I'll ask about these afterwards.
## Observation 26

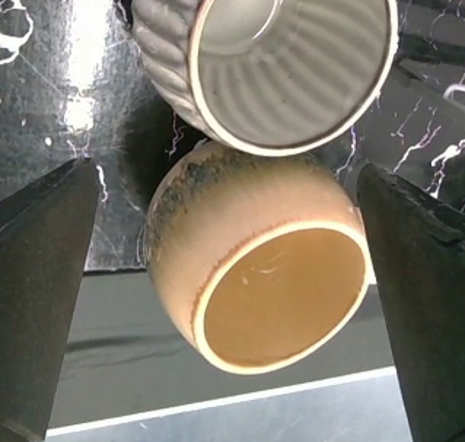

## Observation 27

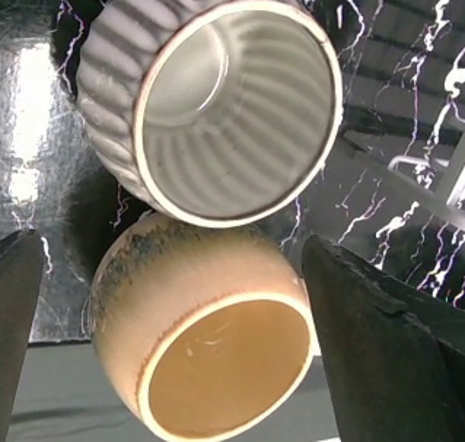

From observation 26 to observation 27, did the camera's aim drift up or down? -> up
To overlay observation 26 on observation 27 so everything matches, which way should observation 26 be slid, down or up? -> down
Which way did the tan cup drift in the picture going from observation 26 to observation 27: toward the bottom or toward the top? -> toward the bottom
